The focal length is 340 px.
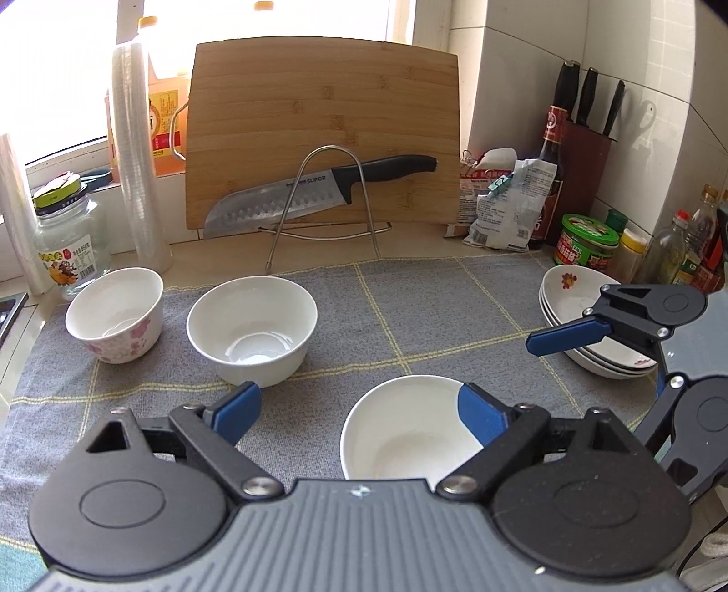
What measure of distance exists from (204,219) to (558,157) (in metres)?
0.525

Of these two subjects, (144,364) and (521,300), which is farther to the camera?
(521,300)

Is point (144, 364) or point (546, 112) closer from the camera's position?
point (144, 364)

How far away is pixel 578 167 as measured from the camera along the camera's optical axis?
1.502ft

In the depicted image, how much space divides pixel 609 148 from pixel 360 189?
1.584ft

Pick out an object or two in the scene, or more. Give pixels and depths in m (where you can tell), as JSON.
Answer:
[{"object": "knife", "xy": [319, 187], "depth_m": 0.387}, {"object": "glass jar", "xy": [68, 246]}, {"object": "grey checked cloth", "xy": [410, 310], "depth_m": 0.373}, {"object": "bamboo cutting board", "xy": [323, 128], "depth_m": 0.374}, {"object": "pink-flowered bowl", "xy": [116, 314], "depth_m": 0.300}]

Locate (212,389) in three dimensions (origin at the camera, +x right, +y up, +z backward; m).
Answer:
(-0.127, -0.072, -0.268)

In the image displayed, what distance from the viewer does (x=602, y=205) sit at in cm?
50.4

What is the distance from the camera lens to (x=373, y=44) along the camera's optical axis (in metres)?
0.350

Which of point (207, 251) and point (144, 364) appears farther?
point (207, 251)

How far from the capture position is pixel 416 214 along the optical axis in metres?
0.432

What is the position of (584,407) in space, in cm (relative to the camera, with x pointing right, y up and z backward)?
(22.2, -10.0, -27.2)

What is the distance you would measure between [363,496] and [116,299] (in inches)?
14.26

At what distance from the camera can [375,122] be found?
0.384 meters

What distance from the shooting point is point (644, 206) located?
411 millimetres

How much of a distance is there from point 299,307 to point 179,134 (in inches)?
12.20

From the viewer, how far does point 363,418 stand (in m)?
0.214

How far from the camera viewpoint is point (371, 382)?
290mm
